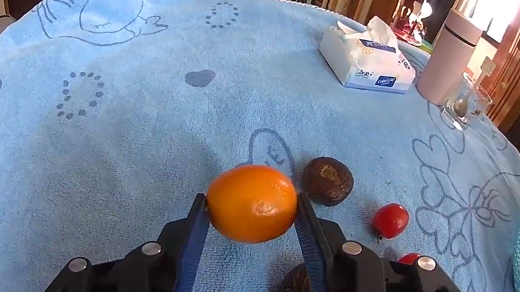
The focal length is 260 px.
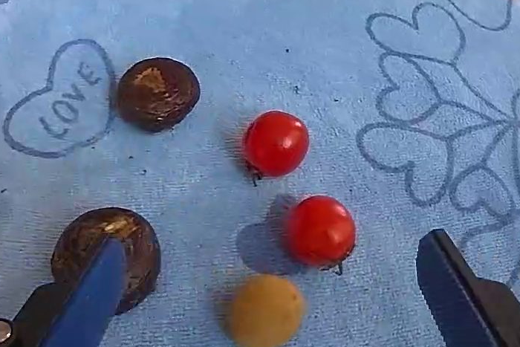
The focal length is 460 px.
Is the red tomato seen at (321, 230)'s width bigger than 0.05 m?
Nope.
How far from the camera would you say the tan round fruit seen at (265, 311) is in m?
0.140
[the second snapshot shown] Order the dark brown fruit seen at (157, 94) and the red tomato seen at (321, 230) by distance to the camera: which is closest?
red tomato
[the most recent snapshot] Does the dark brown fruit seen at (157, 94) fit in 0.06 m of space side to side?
Yep.
